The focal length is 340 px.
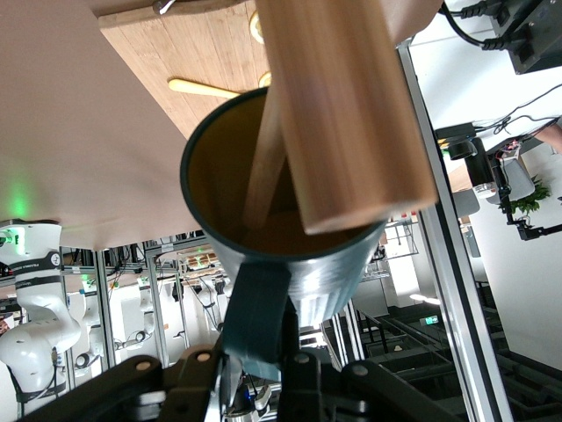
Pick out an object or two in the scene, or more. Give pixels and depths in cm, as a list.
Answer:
- peg (262, 158): 14.0 cm

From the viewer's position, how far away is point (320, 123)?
3.16 inches

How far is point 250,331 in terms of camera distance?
106 mm

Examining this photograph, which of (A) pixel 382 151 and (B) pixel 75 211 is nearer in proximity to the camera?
(A) pixel 382 151

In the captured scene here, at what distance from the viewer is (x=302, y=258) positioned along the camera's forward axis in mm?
108

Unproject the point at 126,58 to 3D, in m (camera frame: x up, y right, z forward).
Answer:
(0.184, -0.186, 0.397)

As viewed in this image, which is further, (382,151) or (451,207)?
(451,207)

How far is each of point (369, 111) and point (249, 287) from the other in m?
0.065

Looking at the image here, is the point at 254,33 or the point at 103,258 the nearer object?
the point at 254,33

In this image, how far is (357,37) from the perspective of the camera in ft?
0.260

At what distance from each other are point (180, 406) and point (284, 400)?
0.088 ft

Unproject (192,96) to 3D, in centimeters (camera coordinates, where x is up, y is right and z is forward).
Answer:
(17.6, -13.5, 50.3)

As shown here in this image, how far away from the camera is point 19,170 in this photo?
0.651 m

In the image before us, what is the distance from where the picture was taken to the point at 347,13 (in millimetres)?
80

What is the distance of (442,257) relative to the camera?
45.8cm

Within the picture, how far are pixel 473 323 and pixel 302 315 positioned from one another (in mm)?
385

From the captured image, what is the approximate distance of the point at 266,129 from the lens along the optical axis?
0.404 feet

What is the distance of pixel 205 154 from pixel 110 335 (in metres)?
1.828
